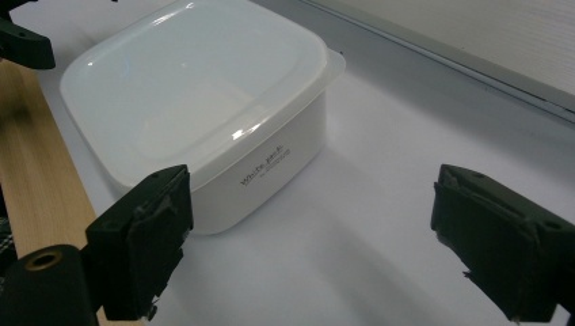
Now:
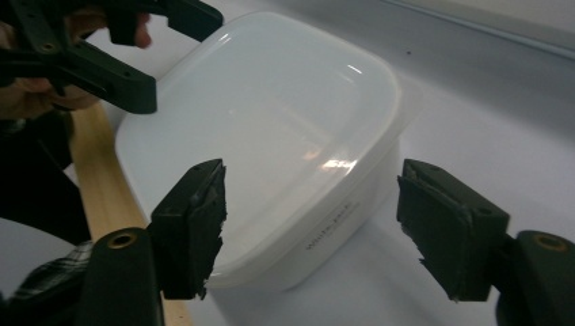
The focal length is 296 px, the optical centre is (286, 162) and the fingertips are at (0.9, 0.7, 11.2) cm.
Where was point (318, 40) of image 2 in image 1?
[266, 16]
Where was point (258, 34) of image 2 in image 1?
[214, 6]
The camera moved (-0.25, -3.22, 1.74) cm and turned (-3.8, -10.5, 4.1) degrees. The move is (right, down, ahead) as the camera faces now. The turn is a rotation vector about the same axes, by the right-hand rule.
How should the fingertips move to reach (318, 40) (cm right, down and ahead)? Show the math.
Match in image 1: (266, 16)
Lens distortion: small
With the camera's turn undone = (266, 16) rotated by (3.8, 10.5, -4.1) degrees = (309, -10)
Disparity in y = -10 − 40 = -50 px
Pixels from centre = -10 − 162 = -172 px
Depth = (focal length × move down − pixels from centre × move ahead) / disparity = (296 × (-3.22) − (-172) × 1.74) / (-50) = (-953.12 − (-299.28)) / (-50) = -653.84 / (-50) = 13.1 cm
Right of the camera = (x − centre x) × depth / focal length = (318 − 286) × 13.1 / 296 = 1.4 cm
Down from the camera = (y − centre y) × depth / focal length = (40 − 162) × 13.1 / 296 = -5.4 cm
Offset = (right, down, depth) − fingertips = (1.4, -5.4, 13.1) − (0.9, 0.7, 11.2) = (0.5, -6.1, 1.9) cm
Between the fingers? no
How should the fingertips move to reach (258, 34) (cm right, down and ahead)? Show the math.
Match in image 1: (214, 6)
Lens distortion: small
With the camera's turn undone = (214, 6) rotated by (3.8, 10.5, -4.1) degrees = (256, -11)
Disparity in y = -11 − 34 = -45 px
Pixels from centre = -11 − 162 = -173 px
Depth = (focal length × move down − pixels from centre × move ahead) / disparity = (296 × (-3.22) − (-173) × 1.74) / (-45) = (-953.12 − (-301.02)) / (-45) = -652.1 / (-45) = 14.5 cm
Right of the camera = (x − centre x) × depth / focal length = (258 − 286) × 14.5 / 296 = -1.4 cm
Down from the camera = (y − centre y) × depth / focal length = (34 − 162) × 14.5 / 296 = -6.3 cm
Offset = (right, down, depth) − fingertips = (-1.4, -6.3, 14.5) − (0.9, 0.7, 11.2) = (-2.3, -7.0, 3.3) cm
Between the fingers? no
